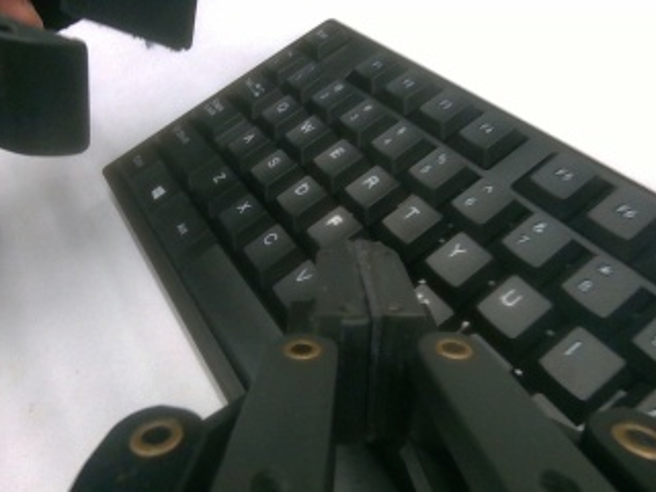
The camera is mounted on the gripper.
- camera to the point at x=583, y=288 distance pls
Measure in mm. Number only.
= 110
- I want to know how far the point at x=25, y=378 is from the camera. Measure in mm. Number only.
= 153
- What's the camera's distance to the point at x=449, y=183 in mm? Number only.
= 137
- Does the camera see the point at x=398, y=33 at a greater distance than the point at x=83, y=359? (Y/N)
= Y.
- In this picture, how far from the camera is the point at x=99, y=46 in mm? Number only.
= 278
